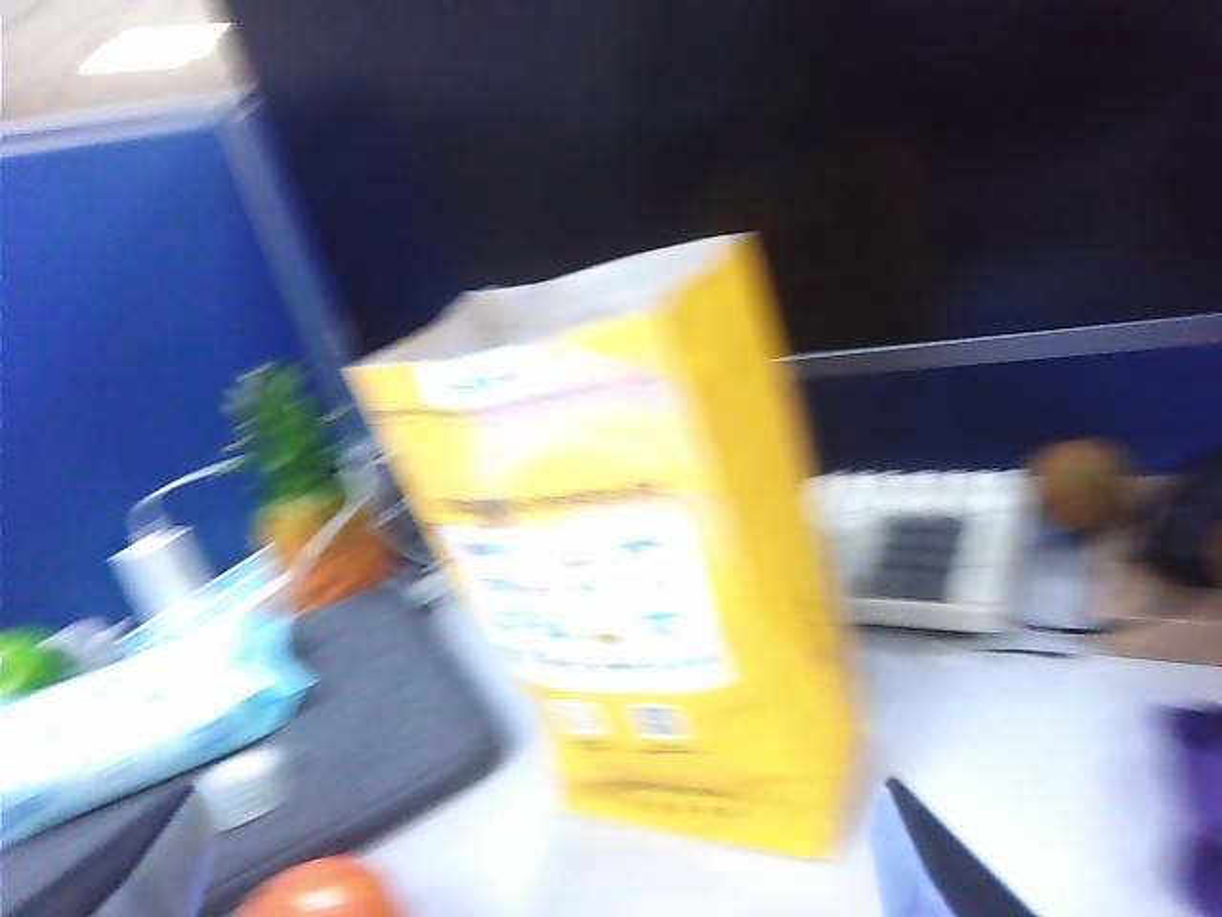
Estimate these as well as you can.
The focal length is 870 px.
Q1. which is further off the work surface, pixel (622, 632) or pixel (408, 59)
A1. pixel (408, 59)

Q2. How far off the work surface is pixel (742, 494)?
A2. approximately 0.19 m

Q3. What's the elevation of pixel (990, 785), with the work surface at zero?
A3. approximately 0.00 m

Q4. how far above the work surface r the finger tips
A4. approximately 0.27 m

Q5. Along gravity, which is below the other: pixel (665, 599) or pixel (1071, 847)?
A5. pixel (1071, 847)

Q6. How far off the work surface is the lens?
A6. approximately 0.34 m

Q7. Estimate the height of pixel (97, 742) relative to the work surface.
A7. approximately 0.03 m

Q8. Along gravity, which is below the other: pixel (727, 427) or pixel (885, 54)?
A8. pixel (727, 427)

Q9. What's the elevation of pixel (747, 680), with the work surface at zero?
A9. approximately 0.10 m

